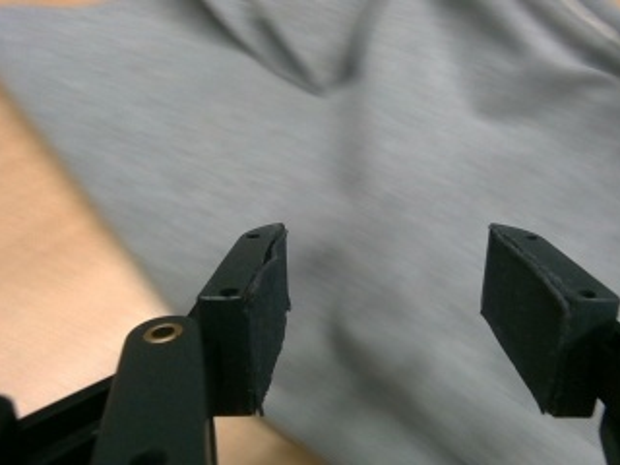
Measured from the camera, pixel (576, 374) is 2.4 inches away.
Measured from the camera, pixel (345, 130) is 7.1 inches away.
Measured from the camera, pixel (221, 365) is 2.7 inches away.
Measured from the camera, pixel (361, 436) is 5.1 inches away.
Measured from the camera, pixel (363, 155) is 6.8 inches away.
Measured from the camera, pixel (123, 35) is 8.5 inches away.
